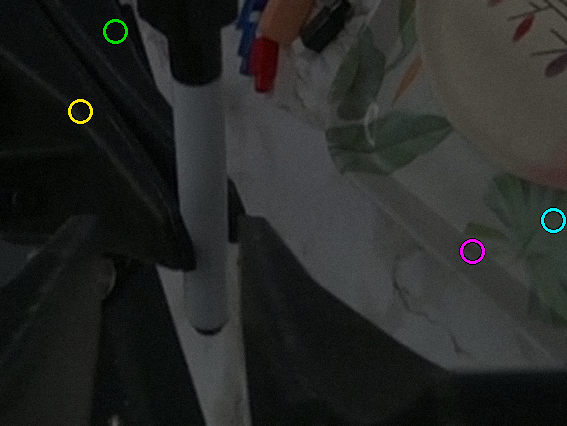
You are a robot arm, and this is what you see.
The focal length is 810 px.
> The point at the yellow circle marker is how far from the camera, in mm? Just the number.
167
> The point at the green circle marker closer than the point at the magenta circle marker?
Yes.
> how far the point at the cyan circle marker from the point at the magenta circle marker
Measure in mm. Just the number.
36
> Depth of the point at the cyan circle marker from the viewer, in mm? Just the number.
317
